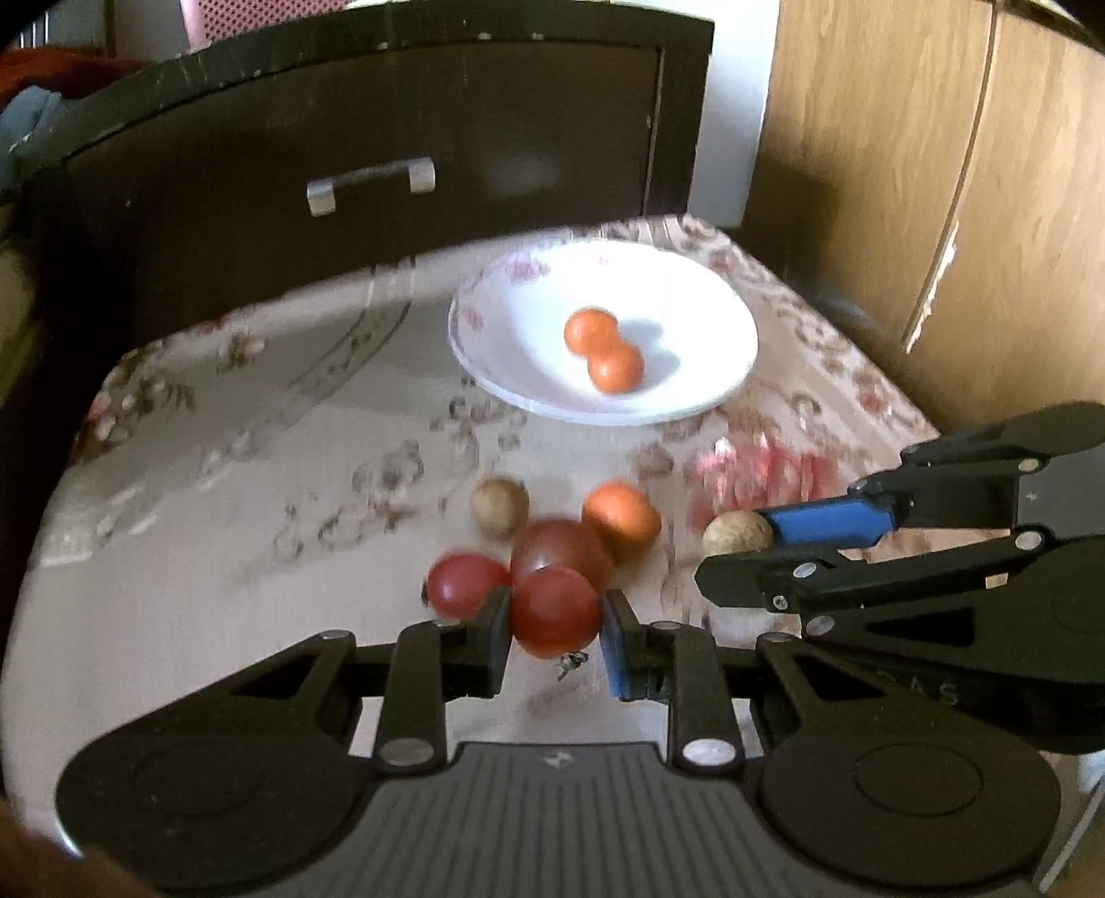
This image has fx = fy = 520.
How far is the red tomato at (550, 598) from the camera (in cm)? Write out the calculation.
Actual size: about 2.6 cm
Endpoints: (540, 569), (570, 652)
Apparent size = sqrt((570 - 540)^2 + (652 - 569)^2) = 88 px
Distance = focal length * actual size / apparent size = 520 * 2.6 / 88 = 15.4 cm
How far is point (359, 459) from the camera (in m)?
0.262
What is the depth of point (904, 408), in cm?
29.3
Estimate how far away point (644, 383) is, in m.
0.292
